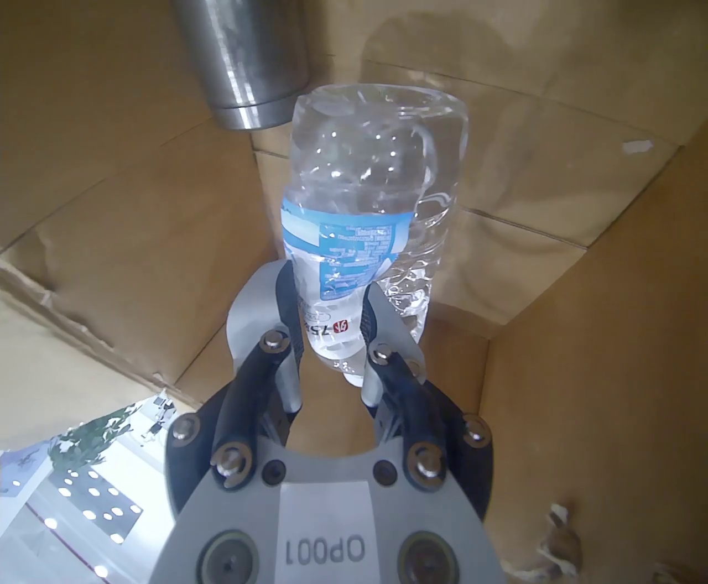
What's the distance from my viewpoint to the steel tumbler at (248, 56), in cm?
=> It's 10.3 cm away.
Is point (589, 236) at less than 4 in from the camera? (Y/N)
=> N
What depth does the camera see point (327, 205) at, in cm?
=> I'd say 9.1 cm.
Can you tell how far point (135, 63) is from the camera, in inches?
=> Depth: 3.9 in.
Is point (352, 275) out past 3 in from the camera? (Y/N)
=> Y
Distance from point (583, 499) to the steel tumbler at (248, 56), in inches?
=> It's about 8.4 in.
